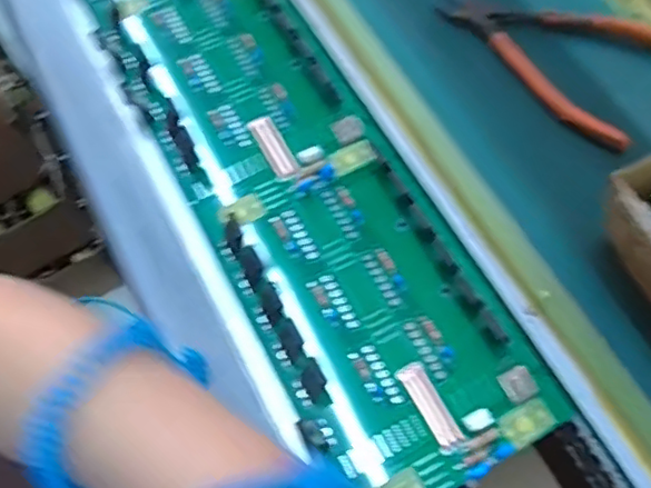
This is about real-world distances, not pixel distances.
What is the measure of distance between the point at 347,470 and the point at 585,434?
0.396 feet

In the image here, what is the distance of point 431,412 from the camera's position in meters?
0.32

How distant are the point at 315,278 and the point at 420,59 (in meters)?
0.16

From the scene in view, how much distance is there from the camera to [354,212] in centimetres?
37.4

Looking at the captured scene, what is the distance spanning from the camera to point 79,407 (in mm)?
233

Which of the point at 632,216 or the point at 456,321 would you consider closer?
the point at 632,216

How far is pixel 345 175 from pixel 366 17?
0.12 metres

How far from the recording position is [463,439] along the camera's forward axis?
315mm

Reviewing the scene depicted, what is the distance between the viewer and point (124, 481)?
24.0 cm

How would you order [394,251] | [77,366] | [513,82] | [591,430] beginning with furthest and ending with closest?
[513,82], [394,251], [591,430], [77,366]

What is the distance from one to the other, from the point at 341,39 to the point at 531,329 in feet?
0.72

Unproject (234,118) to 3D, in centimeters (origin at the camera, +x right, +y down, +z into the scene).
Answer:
(-5.6, -7.8, 41.1)

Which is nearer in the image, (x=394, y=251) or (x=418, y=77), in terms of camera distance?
(x=394, y=251)

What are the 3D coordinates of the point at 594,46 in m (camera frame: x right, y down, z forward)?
(0.172, -0.126, 0.413)

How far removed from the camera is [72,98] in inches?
15.84

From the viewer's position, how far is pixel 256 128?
40.6cm

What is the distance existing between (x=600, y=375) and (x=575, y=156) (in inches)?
5.10

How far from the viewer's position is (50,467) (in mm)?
231

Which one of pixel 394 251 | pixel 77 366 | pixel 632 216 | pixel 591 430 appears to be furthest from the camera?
pixel 394 251

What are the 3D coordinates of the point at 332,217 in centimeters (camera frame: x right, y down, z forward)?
(0.4, -1.5, 37.4)

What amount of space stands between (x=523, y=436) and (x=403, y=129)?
0.19 meters

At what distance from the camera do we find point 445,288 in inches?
13.83
